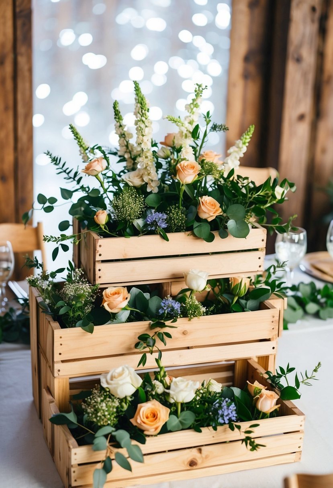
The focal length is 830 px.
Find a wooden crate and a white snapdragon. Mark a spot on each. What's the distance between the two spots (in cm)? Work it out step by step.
Wooden crate: pixel (178, 348), depth ≈ 153.1 cm
White snapdragon: pixel (145, 141), depth ≈ 150.6 cm
Difference in the image plane ≈ 38.3 cm
Depth difference = 153.1 − 150.6 = 2.5 cm
Straight-line distance = √(difference in the image plane² + depth difference²) = √(38.3² + 2.5²) = 38.4 cm
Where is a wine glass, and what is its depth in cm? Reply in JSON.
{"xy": [291, 250], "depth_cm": 206.0}
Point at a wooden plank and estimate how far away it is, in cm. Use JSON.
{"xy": [196, 438], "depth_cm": 137.1}
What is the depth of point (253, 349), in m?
1.551
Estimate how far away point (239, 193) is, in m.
1.551
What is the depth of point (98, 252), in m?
1.482
